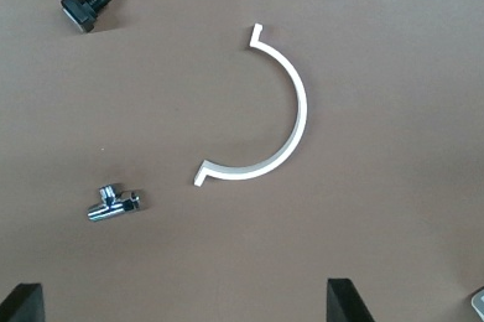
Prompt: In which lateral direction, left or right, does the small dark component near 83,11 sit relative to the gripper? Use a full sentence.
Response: The small dark component near 83,11 lies to the gripper's left.

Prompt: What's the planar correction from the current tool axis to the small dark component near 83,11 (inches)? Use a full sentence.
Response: To center the small dark component near 83,11 on the tool axis, the gripper moves 5.2 in to the left and 5.3 in up.

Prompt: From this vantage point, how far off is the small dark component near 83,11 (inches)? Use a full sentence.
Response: From the lens, the small dark component near 83,11 is about 19.8 in away.

